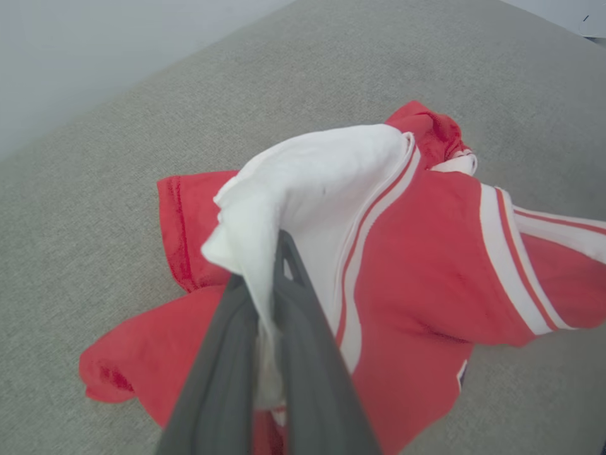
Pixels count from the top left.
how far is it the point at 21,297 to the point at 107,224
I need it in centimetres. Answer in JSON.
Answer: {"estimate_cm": 7.5}
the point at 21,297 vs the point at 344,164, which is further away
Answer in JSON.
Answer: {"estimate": "point at 21,297"}
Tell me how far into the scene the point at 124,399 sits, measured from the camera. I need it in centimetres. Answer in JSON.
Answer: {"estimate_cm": 16.9}
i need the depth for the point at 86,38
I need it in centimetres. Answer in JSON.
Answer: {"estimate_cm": 39.2}
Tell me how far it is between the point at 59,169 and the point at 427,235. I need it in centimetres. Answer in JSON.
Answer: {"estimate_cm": 30.7}
